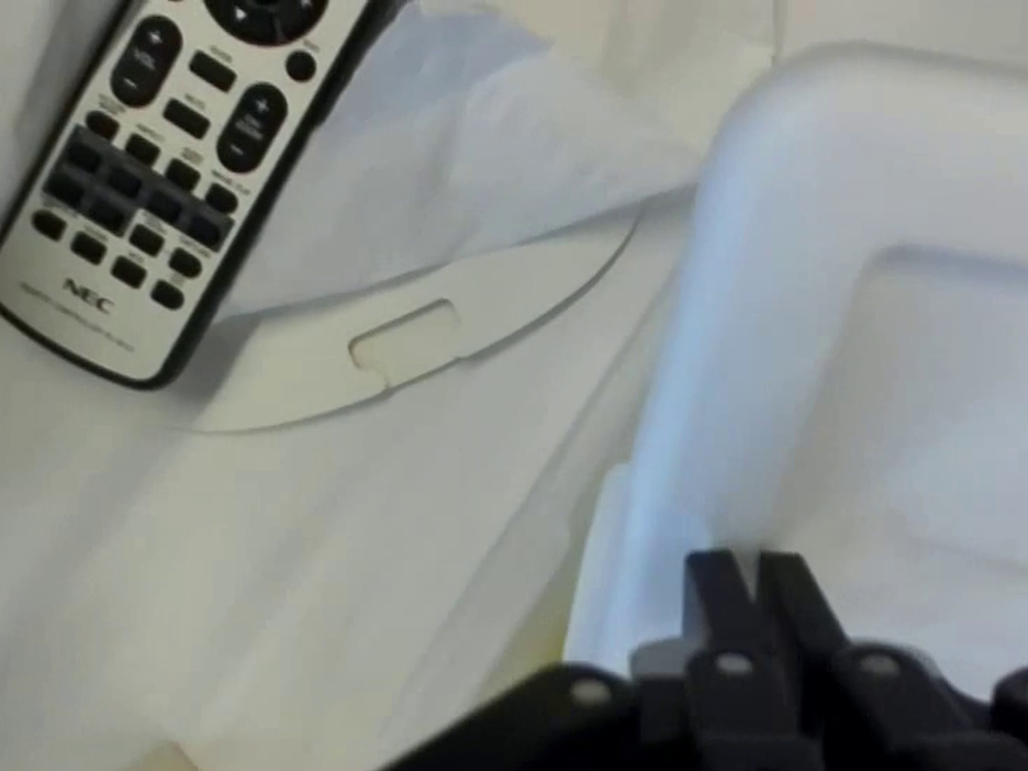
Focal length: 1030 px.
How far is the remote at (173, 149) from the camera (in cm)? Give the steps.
Real span ≈ 5.0 cm
Opposite edges: (75, 93), (270, 205)
Apparent span = sqrt((270 - 75)^2 + (205 - 93)^2) = 225 px
Distance = focal length * real span / apparent span = 1030 * 5.0 / 225 = 22.9 cm
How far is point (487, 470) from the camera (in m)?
0.282
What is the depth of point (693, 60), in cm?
26.0
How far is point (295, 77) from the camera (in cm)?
23.9
